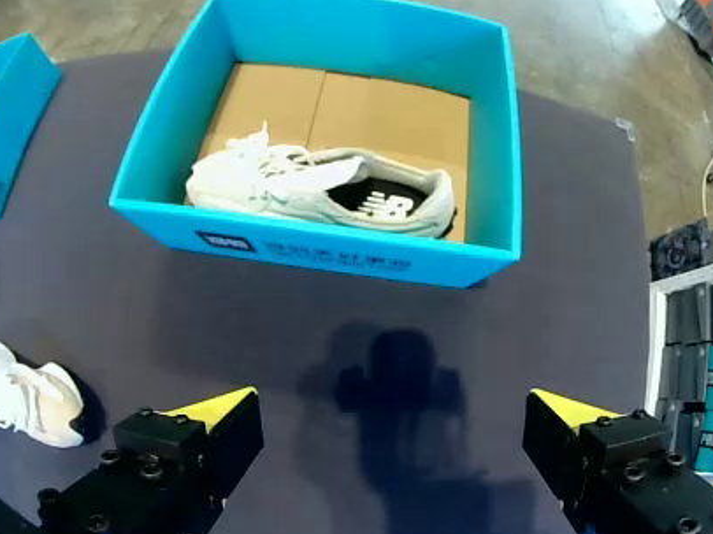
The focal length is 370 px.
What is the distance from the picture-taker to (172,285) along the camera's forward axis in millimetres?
410

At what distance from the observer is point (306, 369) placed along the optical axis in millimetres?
396

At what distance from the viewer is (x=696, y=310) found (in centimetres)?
90.5

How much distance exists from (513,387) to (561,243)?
0.203 metres

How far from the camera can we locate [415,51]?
0.418 meters

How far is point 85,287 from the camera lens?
40.3 centimetres

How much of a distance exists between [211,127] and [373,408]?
41.0 cm

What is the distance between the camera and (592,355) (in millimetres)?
409

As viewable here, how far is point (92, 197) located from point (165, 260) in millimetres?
175

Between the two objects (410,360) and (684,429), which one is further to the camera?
(684,429)

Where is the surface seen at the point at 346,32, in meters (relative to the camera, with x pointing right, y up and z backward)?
(-0.019, 0.298, -0.404)

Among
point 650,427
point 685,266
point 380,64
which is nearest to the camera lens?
point 650,427

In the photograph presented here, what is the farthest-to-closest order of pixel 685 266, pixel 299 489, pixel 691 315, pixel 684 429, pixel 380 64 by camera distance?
1. pixel 685 266
2. pixel 691 315
3. pixel 684 429
4. pixel 380 64
5. pixel 299 489

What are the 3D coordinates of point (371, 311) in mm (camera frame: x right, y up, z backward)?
(16, -50, -413)

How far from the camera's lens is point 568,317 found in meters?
0.420

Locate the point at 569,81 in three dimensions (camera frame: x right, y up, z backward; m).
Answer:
(1.074, 0.963, -1.496)

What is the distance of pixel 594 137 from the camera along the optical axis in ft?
1.595

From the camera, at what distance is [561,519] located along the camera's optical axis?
13.96 inches

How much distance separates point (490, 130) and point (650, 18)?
130.79 inches

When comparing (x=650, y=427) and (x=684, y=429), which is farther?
(x=684, y=429)

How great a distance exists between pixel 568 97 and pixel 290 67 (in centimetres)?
160.3

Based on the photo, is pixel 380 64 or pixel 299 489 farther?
pixel 380 64

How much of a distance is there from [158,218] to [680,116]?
8.946 ft
